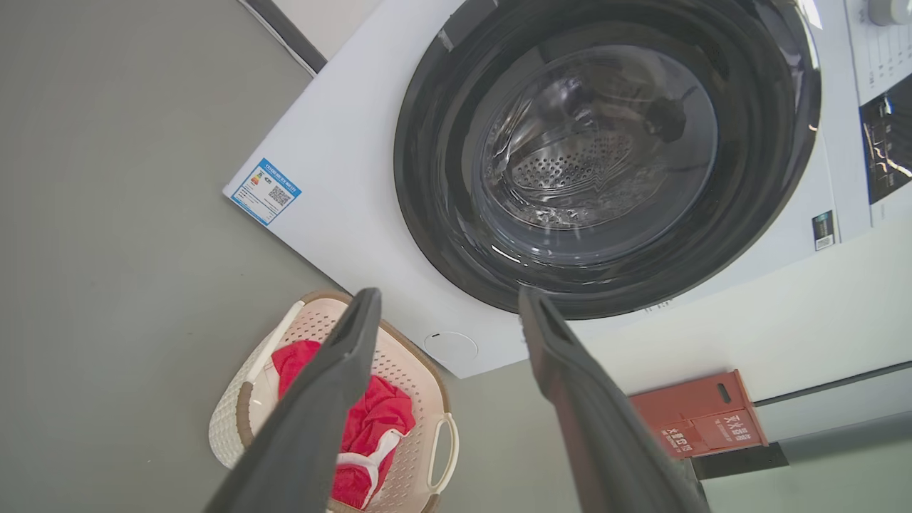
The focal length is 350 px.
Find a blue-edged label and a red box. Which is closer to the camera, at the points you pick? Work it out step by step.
Blue-edged label: pixel (267, 191), depth ≈ 54.9 cm
Red box: pixel (698, 414), depth ≈ 119.2 cm
Compare the depths: 54.9 < 119.2
Answer: blue-edged label
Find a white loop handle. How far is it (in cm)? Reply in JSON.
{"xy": [438, 486], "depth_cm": 45.9}
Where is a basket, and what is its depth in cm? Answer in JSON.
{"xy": [410, 492], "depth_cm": 46.9}
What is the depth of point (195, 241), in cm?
52.1
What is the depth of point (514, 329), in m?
0.665
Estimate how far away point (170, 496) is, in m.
0.364
